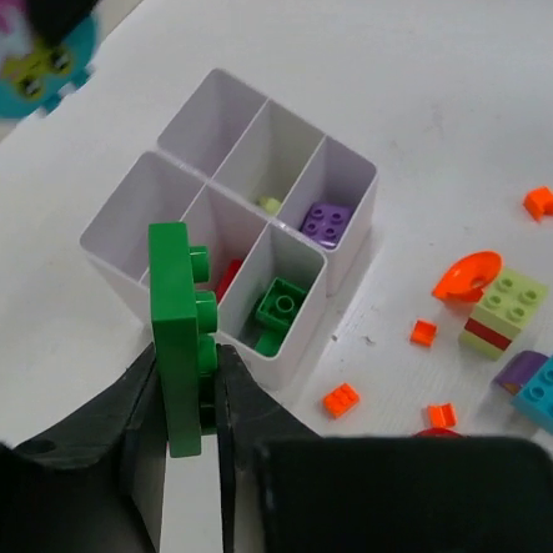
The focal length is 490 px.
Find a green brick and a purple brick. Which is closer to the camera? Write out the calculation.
Green brick: at (509, 302), depth ~ 33.0 cm
Purple brick: at (326, 221), depth ~ 40.9 cm
Depths: 33.0 < 40.9
Answer: green brick
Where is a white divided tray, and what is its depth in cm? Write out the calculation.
Pixel: (235, 149)
Edges: (133, 166), (338, 289)
Apparent size = sqrt((338 - 133)**2 + (289 - 166)**2) = 239 px
Physical size ~ 19.1 cm
Distance from the camera = focal length * physical size / apparent size = 490 * 19.1 / 239 = 39.2 cm
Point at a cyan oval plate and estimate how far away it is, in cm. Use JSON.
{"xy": [1, 69], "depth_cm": 19.2}
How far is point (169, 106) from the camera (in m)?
0.586
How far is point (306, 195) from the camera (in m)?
0.401
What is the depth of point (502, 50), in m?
0.519
